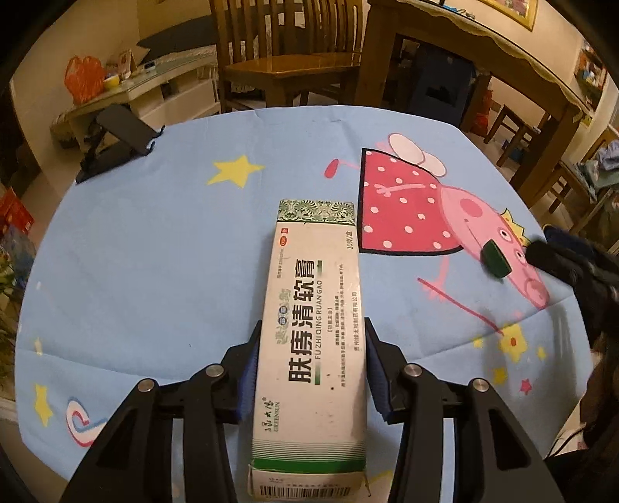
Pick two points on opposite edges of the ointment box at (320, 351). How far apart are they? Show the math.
Physical size ≈ 4.5 cm
Endpoints: (258, 348), (365, 354)
Size in the image = √((365 − 258)² + (354 − 348)²) = 107 px
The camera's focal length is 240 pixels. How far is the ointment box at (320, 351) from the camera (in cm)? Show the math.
Depth = focal length × physical size / size in the image = 240 × 4.5 / 107 = 10.1 cm
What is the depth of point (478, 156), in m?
0.261
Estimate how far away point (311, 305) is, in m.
0.105
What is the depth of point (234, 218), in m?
0.164
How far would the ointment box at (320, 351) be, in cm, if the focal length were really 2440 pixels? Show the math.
Depth = focal length × physical size / size in the image = 2440 × 4.5 / 107 = 102.6 cm
